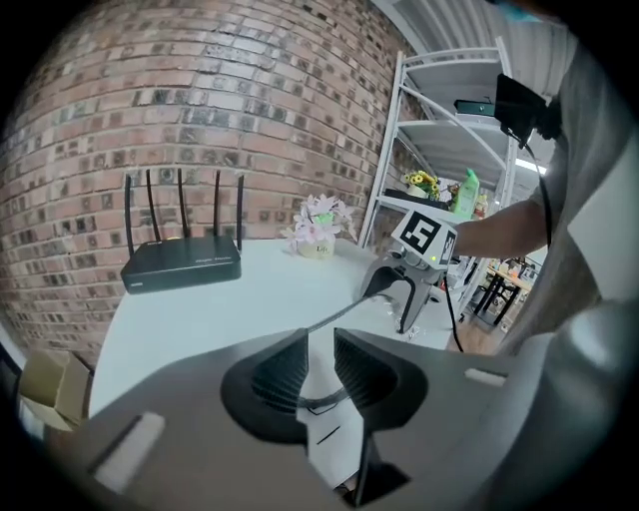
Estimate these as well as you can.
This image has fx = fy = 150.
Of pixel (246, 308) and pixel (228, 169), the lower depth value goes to pixel (246, 308).
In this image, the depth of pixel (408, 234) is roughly 21.7 centimeters.
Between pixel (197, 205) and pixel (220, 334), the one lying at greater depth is pixel (197, 205).
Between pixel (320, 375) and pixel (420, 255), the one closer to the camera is pixel (320, 375).
